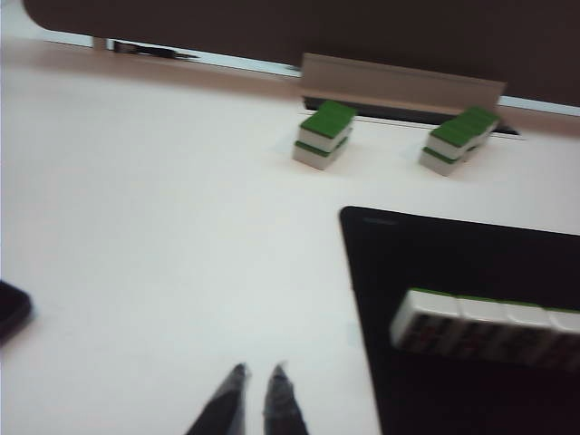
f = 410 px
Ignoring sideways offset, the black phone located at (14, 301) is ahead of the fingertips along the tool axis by 137 mm.
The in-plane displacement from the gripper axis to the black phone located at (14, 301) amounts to 171 mm to the left and 93 mm down.
